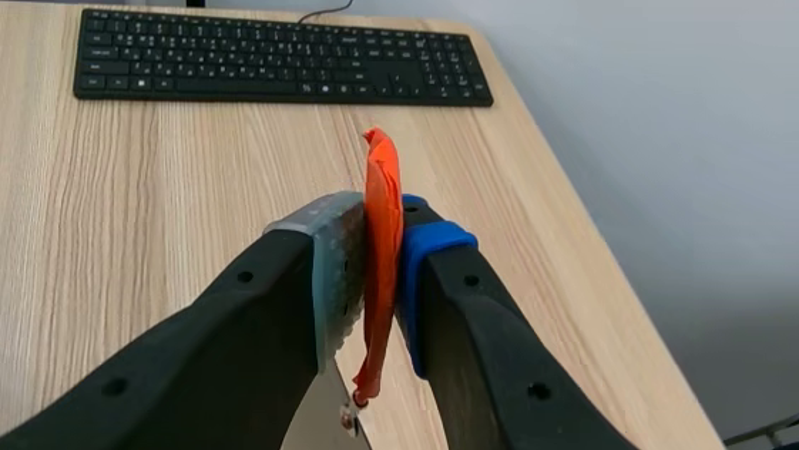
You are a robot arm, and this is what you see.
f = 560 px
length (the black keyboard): 40.8 cm.
